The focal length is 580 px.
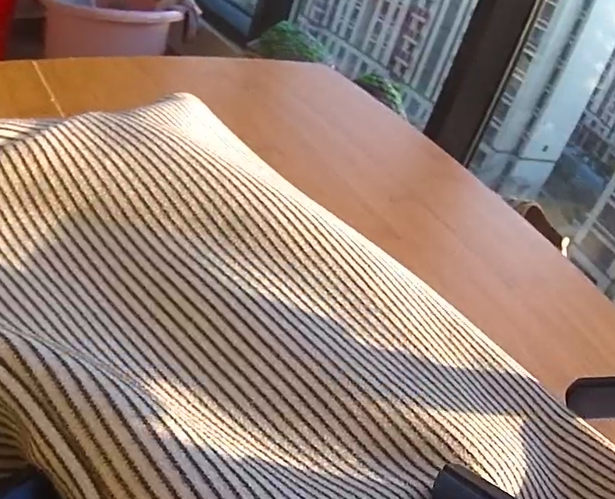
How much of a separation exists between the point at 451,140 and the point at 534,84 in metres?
0.20

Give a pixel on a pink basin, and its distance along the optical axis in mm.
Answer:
(108, 11), 1354 mm

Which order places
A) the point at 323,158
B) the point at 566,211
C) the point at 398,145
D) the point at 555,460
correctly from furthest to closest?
the point at 566,211 > the point at 398,145 > the point at 323,158 > the point at 555,460

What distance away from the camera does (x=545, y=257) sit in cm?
35.6

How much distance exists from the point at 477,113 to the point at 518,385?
92.5 cm

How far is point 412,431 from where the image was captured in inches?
6.50

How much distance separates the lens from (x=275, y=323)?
181 millimetres

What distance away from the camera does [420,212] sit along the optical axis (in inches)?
13.46

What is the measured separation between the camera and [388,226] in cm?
31.4

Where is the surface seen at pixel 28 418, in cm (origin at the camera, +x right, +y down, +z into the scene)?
(-6.4, 3.8, 11.9)

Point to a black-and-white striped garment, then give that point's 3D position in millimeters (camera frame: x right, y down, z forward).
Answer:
(205, 322), at (-31, 22, 173)

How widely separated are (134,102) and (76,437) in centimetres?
26.6

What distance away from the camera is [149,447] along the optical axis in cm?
12.0

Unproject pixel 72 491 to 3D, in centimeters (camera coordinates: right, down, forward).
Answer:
(-5.1, 5.2, 11.2)

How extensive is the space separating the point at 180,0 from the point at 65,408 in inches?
65.80

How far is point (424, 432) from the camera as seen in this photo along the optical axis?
165 mm

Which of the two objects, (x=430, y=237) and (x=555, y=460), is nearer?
(x=555, y=460)

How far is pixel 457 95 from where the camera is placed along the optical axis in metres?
1.03

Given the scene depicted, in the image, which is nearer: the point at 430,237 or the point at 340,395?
the point at 340,395
